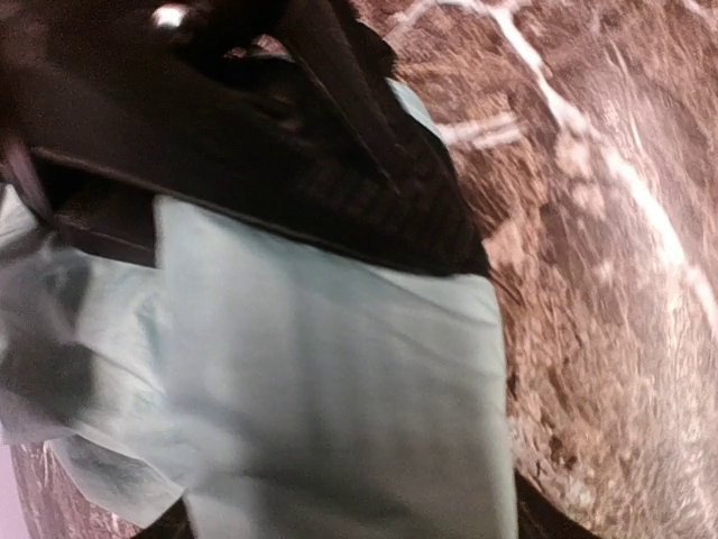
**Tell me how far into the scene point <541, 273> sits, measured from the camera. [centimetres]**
Point <541, 273> sits about 9.5 centimetres away.

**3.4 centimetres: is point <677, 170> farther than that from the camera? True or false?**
true

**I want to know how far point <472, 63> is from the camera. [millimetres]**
Roughly 111 millimetres.

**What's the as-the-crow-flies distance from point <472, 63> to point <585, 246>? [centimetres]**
Just about 7.0 centimetres.

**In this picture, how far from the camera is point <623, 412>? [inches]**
Close to 3.1 inches.

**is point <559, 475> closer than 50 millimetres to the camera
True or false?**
false

